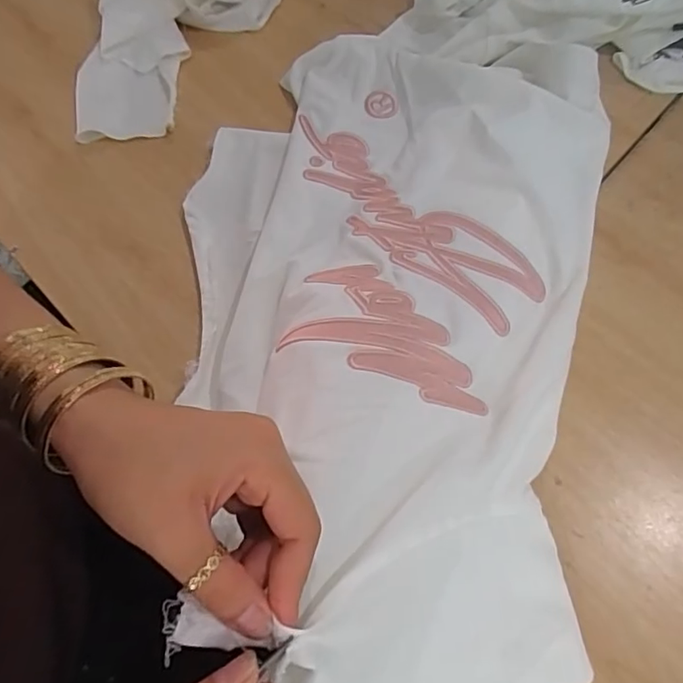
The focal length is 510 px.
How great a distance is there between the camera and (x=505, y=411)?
0.349 meters

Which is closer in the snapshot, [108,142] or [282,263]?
[282,263]

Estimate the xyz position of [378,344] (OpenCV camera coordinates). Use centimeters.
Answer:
(2.7, -0.1, 35.6)

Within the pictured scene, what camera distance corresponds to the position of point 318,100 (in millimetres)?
513

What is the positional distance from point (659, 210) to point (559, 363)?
21.0 centimetres

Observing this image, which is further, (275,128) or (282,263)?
(275,128)

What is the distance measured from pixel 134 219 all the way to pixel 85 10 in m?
0.355

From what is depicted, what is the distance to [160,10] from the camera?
0.547 metres

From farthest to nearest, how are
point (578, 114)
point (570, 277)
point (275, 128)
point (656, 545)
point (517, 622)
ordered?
point (275, 128), point (578, 114), point (570, 277), point (656, 545), point (517, 622)

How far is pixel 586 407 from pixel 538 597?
0.462 ft

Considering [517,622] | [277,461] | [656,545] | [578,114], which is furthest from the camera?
[578,114]

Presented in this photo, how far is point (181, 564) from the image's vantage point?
0.220 m

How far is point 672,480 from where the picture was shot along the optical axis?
1.199 feet

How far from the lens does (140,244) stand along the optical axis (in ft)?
1.568

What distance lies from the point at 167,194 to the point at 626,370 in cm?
43.7

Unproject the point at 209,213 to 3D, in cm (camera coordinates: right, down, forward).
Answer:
(-11.9, -12.0, 46.9)

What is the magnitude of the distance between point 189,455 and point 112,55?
1.761ft

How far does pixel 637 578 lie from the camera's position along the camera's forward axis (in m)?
0.349

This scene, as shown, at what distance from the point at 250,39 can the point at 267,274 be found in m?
0.345

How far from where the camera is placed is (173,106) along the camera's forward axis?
53.5cm

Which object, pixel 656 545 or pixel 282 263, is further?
pixel 282 263

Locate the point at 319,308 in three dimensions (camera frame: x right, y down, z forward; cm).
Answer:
(-1.5, -2.8, 39.0)

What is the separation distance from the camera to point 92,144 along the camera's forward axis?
529 millimetres
